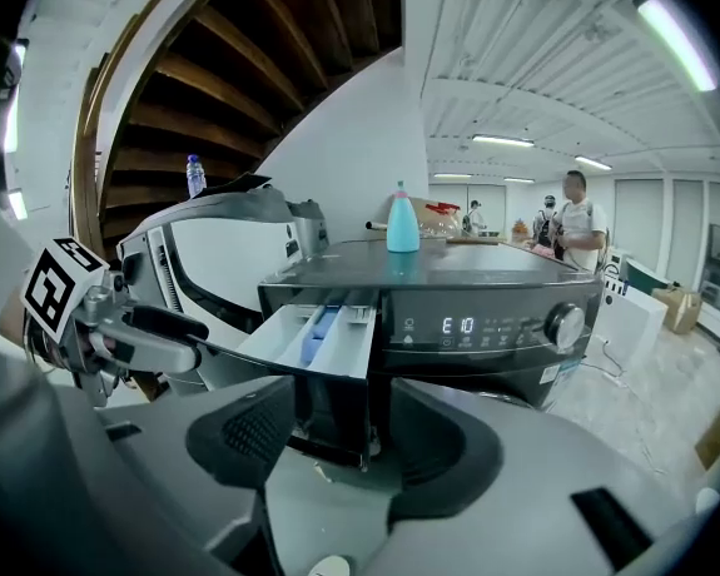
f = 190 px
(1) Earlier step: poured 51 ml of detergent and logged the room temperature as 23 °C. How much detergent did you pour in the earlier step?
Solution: You told me I poured 51 ml of detergent.
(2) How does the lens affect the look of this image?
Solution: Wide fisheye distortion, dark corners
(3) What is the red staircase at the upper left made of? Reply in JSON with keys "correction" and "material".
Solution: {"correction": "The staircase is brown, not red", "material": "It looks like wood"}
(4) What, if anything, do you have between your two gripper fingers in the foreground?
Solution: Nothing is held between them.
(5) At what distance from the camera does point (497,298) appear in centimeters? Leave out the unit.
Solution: 21
